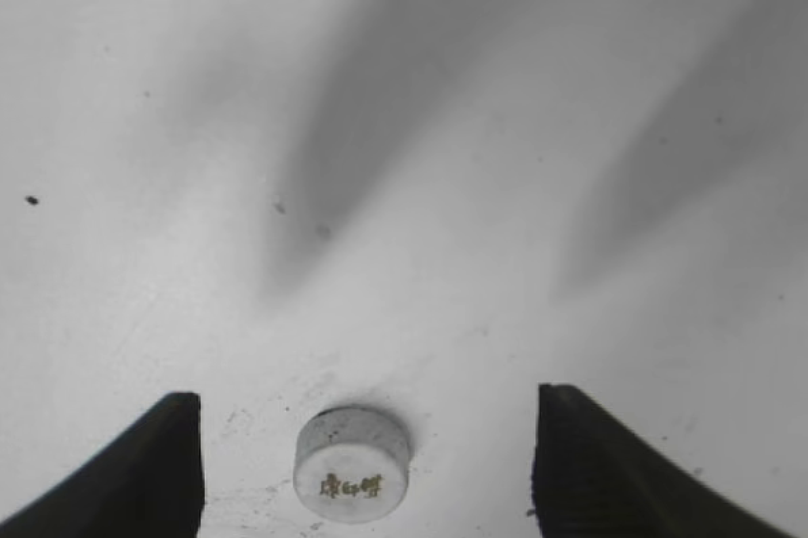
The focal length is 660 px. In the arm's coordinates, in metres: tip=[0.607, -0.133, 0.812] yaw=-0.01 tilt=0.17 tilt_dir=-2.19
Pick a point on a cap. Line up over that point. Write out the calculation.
Cap: pixel (354, 465)
Spot straight below the gripper: (384, 319)
Gap right in the picture ≈ -0.006 m
Gap up in the picture ≈ -0.036 m
Picture right, in the arm's axes = (cos(yaw), sin(yaw)) = (cos(-0.01), sin(-0.01)) = (1.000, -0.010)
Picture up, in the arm's axes = (-sin(yaw), cos(yaw)) = (0.010, 1.000)
Move = gap right × picture right + gap up × picture up = -0.006 × (1.000, -0.010) + (-0.036) × (0.010, 1.000) = (-0.006, -0.036) m
Goal = tip + move = (0.607, -0.133) + (-0.006, -0.036) = (0.601, -0.169) m
Distance to move = √((-0.006)² + (-0.036)²) = 0.036 m
Lined up already (within 0.02 m)? 0.036 ≥ 0.02, so no
